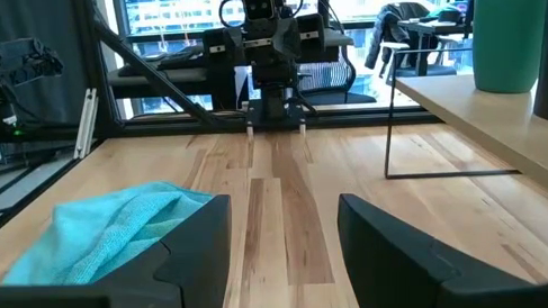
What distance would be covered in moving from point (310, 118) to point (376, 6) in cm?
315.9

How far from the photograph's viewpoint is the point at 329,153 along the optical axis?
65.1 cm

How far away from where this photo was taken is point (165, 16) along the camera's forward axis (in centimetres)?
339.9

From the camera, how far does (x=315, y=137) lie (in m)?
0.728

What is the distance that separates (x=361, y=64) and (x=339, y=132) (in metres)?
3.075

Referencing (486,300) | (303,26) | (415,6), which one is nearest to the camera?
(486,300)

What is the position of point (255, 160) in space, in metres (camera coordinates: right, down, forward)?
(-0.032, 0.011, 0.636)

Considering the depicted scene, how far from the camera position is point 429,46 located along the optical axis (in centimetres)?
269.9

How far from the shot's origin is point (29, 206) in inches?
19.74

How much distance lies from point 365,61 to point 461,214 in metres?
3.334

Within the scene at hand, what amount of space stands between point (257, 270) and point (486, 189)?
344 mm

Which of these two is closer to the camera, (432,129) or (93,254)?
(93,254)

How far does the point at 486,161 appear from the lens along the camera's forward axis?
0.597 m

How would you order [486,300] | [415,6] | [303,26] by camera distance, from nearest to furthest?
[486,300] → [303,26] → [415,6]

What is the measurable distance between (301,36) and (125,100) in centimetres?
53.6

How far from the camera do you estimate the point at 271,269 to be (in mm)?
374

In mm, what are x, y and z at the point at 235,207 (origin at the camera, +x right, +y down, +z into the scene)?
(-52, 72, 491)

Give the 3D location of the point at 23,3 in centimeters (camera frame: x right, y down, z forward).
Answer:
(-193.4, -115.7, 265.6)

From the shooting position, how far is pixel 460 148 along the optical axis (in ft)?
2.134

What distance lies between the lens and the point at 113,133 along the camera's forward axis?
775 millimetres

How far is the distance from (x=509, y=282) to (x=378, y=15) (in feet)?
12.330

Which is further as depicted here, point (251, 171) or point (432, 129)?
point (432, 129)

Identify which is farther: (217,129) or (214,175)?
(217,129)
